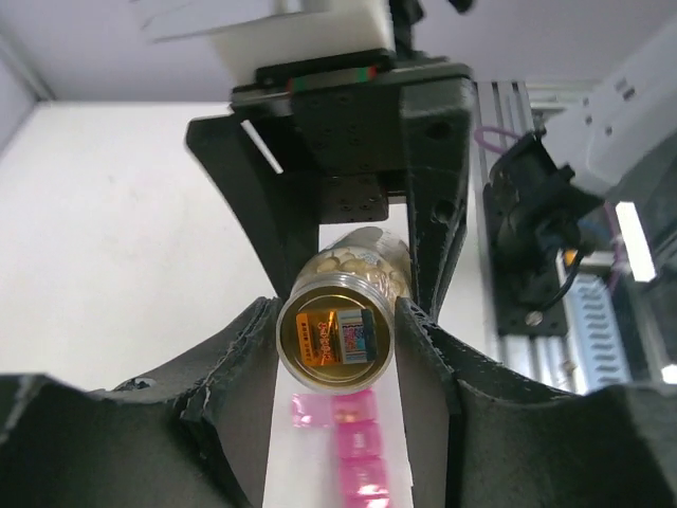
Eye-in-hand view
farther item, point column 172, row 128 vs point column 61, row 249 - point column 172, row 128
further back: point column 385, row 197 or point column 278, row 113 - point column 385, row 197
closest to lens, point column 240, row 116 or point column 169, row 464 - point column 169, row 464
